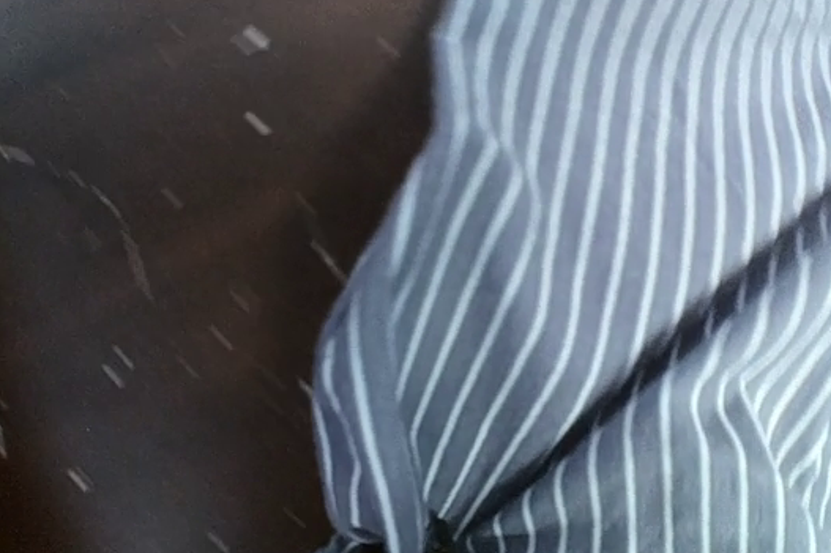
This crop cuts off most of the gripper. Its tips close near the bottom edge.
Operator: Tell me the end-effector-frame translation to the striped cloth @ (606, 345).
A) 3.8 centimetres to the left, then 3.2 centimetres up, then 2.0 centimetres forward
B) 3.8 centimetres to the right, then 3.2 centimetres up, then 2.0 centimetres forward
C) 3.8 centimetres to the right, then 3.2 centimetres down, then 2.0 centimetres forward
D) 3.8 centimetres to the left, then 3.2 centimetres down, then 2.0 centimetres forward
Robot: B
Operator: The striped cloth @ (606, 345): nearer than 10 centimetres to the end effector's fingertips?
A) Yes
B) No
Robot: A
